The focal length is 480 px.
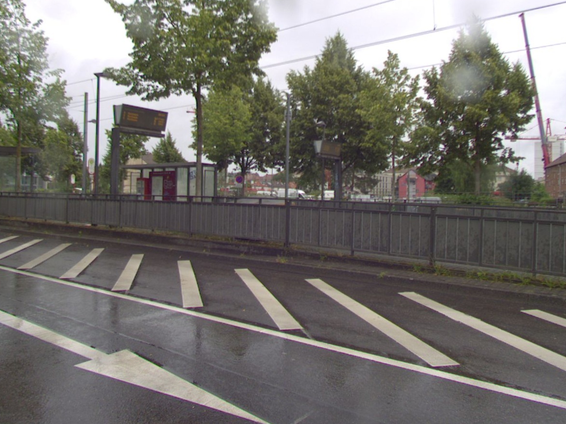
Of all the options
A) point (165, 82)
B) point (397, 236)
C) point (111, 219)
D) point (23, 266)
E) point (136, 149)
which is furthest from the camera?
point (136, 149)

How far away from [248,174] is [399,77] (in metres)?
23.9

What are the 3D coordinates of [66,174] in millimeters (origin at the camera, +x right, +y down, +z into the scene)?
(-27696, -4598, 59710)

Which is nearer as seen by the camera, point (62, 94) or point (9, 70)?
point (9, 70)

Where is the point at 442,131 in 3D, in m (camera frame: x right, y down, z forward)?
(9.82, -4.89, 30.07)

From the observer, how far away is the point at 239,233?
10.2 metres

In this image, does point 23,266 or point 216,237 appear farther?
point 216,237

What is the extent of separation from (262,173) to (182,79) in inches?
1283

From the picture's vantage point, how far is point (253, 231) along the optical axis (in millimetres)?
9995

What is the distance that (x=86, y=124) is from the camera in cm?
3566

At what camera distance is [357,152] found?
115 ft

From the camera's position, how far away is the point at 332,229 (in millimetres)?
8847

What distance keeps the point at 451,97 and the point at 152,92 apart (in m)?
20.8

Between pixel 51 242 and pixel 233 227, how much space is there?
6.39 metres

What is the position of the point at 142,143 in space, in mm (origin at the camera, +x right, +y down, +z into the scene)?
(-9636, -4530, 32167)

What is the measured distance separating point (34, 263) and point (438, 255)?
7.72 meters

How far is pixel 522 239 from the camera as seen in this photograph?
7.00 m

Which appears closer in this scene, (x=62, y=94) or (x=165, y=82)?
(x=165, y=82)

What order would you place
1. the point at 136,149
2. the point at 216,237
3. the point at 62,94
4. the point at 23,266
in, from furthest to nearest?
1. the point at 136,149
2. the point at 62,94
3. the point at 216,237
4. the point at 23,266

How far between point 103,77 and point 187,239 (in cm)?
620

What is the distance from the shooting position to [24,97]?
56.4ft

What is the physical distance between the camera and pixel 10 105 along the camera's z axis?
54.1 ft

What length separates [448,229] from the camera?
7635 mm
